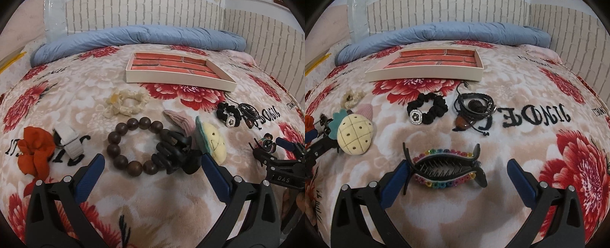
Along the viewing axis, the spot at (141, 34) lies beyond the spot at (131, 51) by 0.122 meters.
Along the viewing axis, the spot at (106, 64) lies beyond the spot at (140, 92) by 0.131 meters.
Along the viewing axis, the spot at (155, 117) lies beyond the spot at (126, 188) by 0.088 meters.
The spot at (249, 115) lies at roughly 0.208 meters from the camera.
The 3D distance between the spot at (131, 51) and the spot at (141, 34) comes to 0.271 meters.
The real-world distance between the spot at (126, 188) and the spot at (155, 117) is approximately 0.127 meters.
